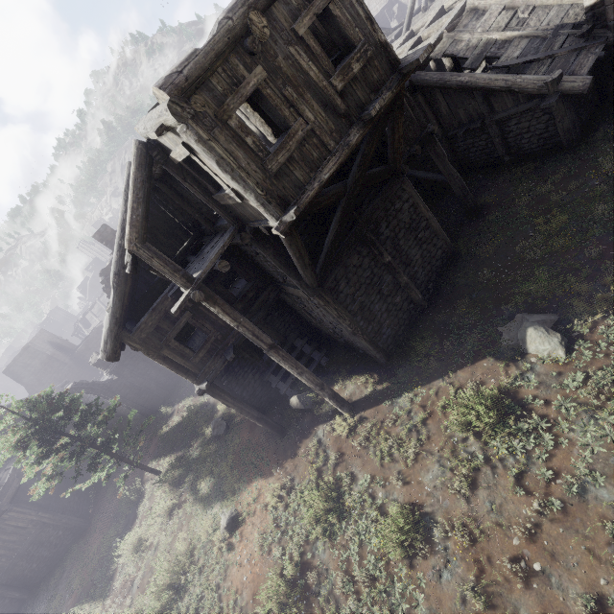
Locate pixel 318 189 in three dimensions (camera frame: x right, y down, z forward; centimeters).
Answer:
(26, -253, 662)

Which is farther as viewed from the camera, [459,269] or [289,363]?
[459,269]

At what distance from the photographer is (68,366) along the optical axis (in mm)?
37375

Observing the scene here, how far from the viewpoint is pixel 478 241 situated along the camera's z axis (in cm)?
1199

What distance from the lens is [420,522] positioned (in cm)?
765

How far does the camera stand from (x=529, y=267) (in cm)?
970

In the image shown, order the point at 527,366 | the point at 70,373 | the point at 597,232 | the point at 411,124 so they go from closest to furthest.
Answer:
the point at 527,366 → the point at 597,232 → the point at 411,124 → the point at 70,373

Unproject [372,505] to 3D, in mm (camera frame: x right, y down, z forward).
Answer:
(1856, 5596, 8672)

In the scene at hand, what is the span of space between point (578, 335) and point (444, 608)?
6894 mm

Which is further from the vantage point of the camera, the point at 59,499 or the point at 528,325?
the point at 59,499

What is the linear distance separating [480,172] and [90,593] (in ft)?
92.7

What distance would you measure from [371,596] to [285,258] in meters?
8.75

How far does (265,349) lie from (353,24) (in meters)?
8.09

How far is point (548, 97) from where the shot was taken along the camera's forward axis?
1107 centimetres

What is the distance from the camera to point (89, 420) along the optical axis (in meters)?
15.3

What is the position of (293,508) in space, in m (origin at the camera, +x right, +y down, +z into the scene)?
(-0.48, 6.91, 10.51)

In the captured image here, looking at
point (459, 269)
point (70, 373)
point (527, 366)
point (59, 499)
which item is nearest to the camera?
point (527, 366)

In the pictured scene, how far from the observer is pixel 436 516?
747 cm

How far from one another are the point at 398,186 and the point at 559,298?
575cm

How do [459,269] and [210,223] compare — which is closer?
[210,223]

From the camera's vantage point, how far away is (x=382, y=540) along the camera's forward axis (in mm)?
7906

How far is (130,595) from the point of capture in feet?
43.5

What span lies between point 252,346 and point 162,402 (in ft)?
43.6
